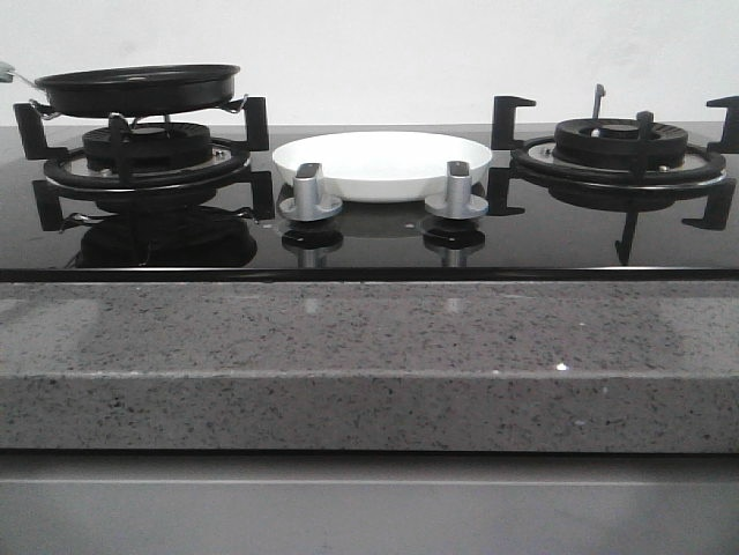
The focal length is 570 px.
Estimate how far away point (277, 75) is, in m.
0.767
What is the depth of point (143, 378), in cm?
23.7
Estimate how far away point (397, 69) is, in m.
0.760
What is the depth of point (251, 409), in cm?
24.0
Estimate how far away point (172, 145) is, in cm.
48.4
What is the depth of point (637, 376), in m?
0.233
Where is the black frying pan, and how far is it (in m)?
(162, 90), 0.432 m
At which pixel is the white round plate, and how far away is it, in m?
(348, 157), 0.558 m
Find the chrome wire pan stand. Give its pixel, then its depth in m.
(45, 110), 0.503 m
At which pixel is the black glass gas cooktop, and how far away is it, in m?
(311, 237), 0.360 m
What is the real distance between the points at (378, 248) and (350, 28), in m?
0.306
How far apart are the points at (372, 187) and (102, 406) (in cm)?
22.9
